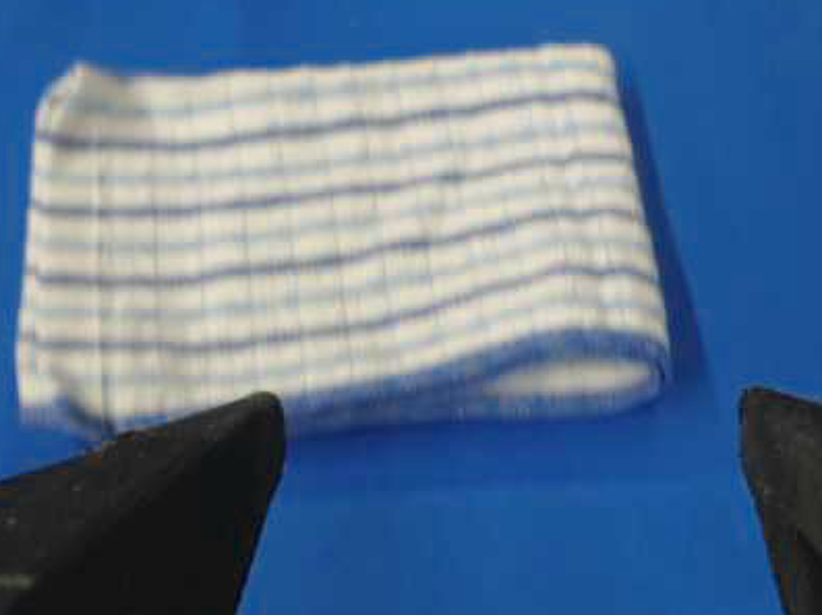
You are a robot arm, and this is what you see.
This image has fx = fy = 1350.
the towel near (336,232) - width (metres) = 0.179
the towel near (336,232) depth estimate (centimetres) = 39.7
